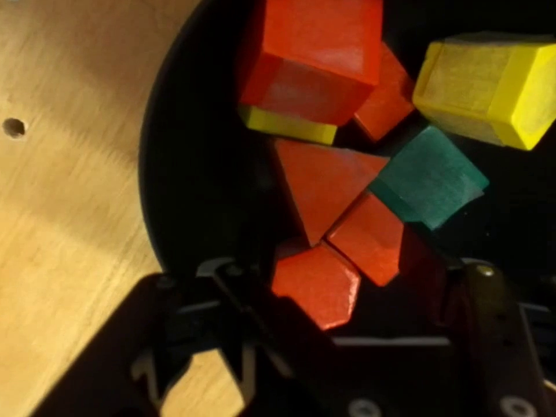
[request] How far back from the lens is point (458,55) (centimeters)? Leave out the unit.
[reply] 16.1
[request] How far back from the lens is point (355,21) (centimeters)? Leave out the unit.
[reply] 13.5
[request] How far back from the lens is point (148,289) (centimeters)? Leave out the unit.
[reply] 10.9
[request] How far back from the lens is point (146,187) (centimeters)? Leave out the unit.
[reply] 14.1
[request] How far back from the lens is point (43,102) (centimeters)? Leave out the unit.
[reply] 18.8
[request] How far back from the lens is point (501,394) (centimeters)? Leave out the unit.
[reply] 7.2
